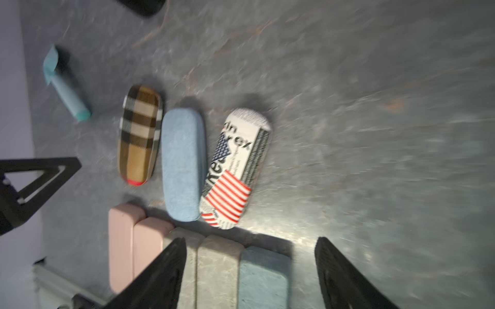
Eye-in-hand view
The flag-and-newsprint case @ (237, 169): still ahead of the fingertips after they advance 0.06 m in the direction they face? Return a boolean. True
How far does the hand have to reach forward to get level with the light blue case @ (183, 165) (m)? Along where the gripper points, the separation between its tips and the light blue case @ (183, 165) is 0.150 m.
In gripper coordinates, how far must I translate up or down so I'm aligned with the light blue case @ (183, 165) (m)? The up/down offset of the light blue case @ (183, 165) from the tool axis, in the end effector's frame, is 0.041 m down.
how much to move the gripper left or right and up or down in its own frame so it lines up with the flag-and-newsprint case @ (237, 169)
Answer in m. To line the gripper up with the flag-and-newsprint case @ (237, 169) in its own frame, it should move 0.014 m to the left and 0.026 m down.
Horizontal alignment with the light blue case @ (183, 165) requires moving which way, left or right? Relative to my fingers, the light blue case @ (183, 165) is on my left.
